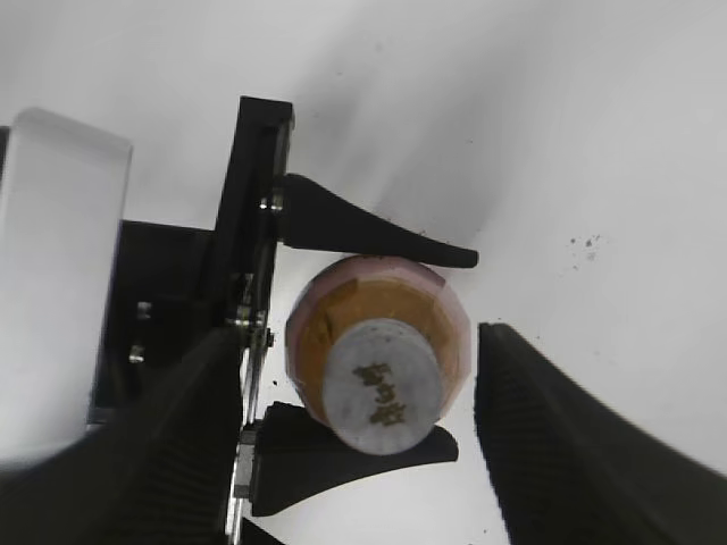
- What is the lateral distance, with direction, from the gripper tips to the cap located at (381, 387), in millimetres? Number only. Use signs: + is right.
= 5
